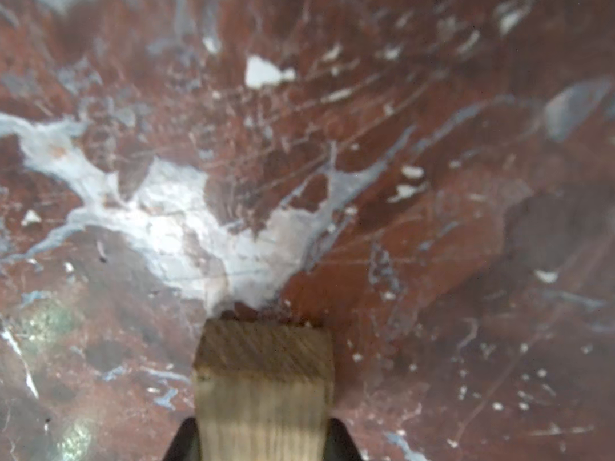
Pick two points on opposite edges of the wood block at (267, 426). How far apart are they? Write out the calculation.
True size ≈ 2.9 cm
Edge pixels: (196, 418), (325, 434)
Size in pixels = √((325 − 196)² + (434 − 418)²) = 130 px
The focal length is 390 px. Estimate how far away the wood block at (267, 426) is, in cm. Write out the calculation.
Depth = focal length × true size / size in pixels = 390 × 2.9 / 130 = 8.7 cm
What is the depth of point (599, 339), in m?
0.083
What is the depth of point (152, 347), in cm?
10.2
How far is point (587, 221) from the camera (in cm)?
7.2
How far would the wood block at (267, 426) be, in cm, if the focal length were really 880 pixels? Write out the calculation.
Depth = focal length × true size / size in pixels = 880 × 2.9 / 130 = 19.6 cm
